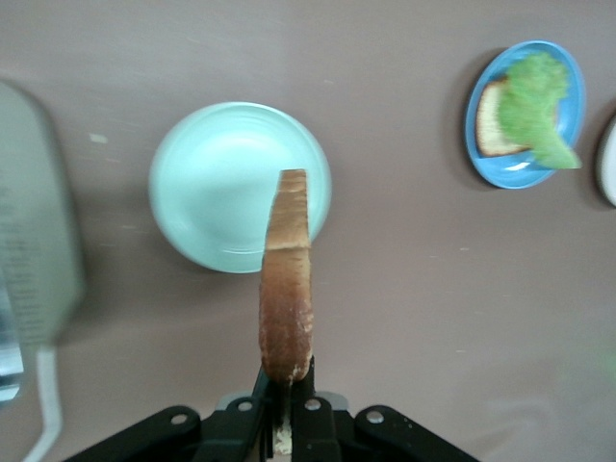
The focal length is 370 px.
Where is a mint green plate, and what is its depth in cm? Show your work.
Pixel: (218, 163)
Edge pixels: (161, 229), (315, 138)
Size in pixels = √((315 − 161)² + (229 − 138)²) = 179 px
Actual size ≈ 20.8 cm
Depth = focal length × actual size / size in pixels = 370 × 20.8 / 179 = 43.0 cm
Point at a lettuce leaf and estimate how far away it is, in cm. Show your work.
Pixel: (537, 84)
Edge pixels: (527, 57), (543, 165)
Size in pixels = √((543 − 527)² + (165 − 57)²) = 109 px
Actual size ≈ 15.2 cm
Depth = focal length × actual size / size in pixels = 370 × 15.2 / 109 = 51.6 cm
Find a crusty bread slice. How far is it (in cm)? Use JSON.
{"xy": [493, 143], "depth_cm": 51.7}
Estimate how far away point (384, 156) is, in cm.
49.8
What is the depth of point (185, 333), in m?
0.487
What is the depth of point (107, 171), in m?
0.405
